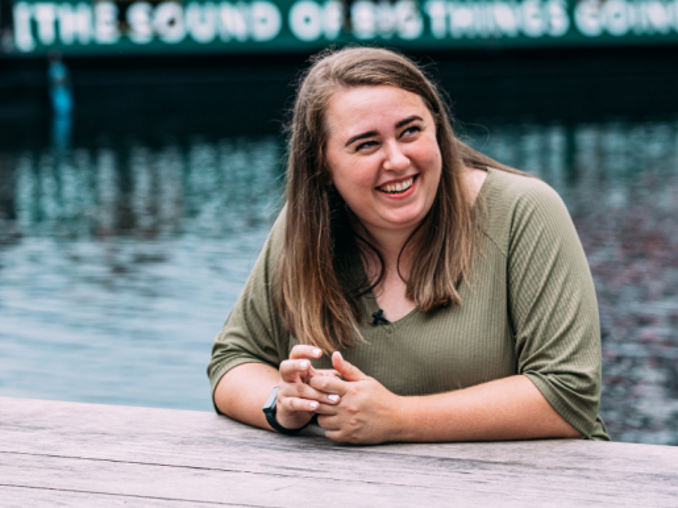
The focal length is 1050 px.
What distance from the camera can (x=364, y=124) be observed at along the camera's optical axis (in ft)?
6.25

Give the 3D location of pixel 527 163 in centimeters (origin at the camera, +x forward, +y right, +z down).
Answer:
(1407, 250, -120)

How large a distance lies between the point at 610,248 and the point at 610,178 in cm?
406

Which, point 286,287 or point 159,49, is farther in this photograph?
point 159,49

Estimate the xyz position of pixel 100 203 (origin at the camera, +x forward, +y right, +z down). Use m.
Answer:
(11.82, -2.71, -0.58)

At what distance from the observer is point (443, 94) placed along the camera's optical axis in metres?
2.57

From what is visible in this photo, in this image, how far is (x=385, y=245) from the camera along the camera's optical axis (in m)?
2.05

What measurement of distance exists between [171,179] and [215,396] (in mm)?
11662

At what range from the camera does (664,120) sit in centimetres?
1913

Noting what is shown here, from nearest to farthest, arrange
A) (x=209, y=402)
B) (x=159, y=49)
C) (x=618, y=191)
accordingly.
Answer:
(x=209, y=402) < (x=618, y=191) < (x=159, y=49)

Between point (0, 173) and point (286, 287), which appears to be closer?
point (286, 287)

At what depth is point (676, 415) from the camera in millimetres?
5035

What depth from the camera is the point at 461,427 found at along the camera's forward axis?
1869 millimetres

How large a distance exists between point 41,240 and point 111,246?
86 centimetres

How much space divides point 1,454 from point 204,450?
0.36m

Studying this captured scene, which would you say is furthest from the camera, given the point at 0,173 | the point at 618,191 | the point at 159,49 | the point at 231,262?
the point at 159,49

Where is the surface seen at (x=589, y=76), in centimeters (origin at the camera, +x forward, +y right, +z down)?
(2661, 627, -445)

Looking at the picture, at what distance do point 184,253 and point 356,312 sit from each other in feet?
23.1

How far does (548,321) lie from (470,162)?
41cm

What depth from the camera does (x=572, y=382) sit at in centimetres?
187

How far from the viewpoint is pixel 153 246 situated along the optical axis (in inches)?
367

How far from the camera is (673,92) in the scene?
83.1 ft

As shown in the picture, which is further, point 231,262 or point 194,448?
point 231,262
